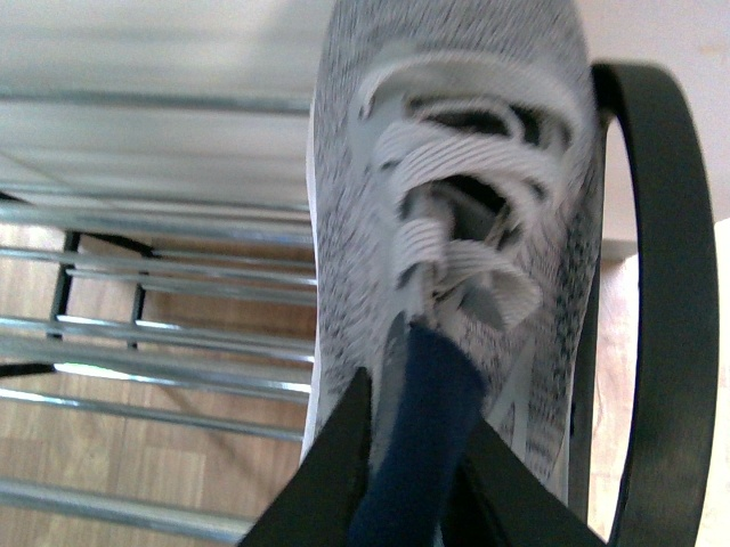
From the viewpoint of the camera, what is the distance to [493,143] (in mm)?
97

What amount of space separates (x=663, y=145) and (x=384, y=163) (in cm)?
7.3

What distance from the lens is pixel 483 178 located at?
9.6cm

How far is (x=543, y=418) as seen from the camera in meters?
0.11

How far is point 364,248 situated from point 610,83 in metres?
0.09

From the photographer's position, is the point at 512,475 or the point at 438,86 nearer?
the point at 512,475

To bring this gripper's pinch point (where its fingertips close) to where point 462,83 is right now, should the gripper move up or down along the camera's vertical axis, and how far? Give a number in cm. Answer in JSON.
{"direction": "up", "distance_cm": 6.7}

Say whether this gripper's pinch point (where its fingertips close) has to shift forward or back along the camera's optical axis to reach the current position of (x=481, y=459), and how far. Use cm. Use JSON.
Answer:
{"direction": "back", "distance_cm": 2.9}

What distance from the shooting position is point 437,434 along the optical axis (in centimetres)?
6.9

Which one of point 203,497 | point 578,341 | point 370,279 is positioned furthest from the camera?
point 203,497

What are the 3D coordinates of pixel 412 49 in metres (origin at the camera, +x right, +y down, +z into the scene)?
(0.011, -0.054, 0.105)

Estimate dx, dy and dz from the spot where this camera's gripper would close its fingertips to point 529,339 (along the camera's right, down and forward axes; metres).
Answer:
(0.032, -0.008, 0.009)

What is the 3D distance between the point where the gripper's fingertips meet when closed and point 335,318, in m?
0.02

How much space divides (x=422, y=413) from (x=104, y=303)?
32.76 inches

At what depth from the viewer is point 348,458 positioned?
0.07 m

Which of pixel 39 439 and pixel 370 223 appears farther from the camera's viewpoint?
pixel 39 439

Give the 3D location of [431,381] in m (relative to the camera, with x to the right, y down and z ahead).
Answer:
(0.011, 0.016, 0.072)

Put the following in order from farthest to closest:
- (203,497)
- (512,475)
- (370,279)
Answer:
(203,497)
(370,279)
(512,475)

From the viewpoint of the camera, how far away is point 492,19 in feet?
0.35

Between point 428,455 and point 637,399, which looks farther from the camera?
point 637,399

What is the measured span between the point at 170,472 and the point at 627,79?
0.79 meters

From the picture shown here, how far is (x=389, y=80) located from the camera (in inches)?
4.08

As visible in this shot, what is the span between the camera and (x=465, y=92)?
103 millimetres

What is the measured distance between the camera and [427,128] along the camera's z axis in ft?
0.31

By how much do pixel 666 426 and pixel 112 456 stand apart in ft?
2.70

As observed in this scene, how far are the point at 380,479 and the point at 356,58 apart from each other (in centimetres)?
9.6

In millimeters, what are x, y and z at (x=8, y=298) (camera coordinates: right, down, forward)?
(-621, 33, 783)
